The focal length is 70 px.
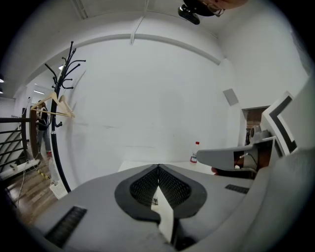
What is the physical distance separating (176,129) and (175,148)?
17.6 centimetres

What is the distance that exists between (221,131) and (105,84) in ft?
4.60

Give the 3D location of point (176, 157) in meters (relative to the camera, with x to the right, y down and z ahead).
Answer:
(0.186, 0.311, 0.689)

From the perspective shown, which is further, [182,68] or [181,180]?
[182,68]

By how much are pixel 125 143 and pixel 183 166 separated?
0.55 m

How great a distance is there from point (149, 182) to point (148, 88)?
69.9 centimetres

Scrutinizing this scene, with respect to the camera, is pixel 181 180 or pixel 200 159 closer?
pixel 181 180

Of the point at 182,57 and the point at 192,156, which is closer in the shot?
the point at 192,156

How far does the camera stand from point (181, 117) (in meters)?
0.69

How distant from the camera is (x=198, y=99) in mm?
717

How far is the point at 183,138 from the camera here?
697 mm

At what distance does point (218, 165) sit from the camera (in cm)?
9.0

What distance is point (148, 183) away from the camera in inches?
3.09

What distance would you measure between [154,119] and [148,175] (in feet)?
1.93

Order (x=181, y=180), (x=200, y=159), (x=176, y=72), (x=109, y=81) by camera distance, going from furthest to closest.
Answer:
(x=176, y=72)
(x=109, y=81)
(x=200, y=159)
(x=181, y=180)

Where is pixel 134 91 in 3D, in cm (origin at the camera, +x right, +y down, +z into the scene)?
(-20.8, -31.4, 62.4)

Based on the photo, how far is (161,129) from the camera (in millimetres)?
665

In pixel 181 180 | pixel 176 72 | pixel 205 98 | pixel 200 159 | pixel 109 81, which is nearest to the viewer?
pixel 181 180

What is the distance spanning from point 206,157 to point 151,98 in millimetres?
630

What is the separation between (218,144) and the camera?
76.9 cm

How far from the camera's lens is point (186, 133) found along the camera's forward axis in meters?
0.70

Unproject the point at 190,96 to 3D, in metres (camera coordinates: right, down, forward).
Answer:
(0.344, -0.301, 0.703)
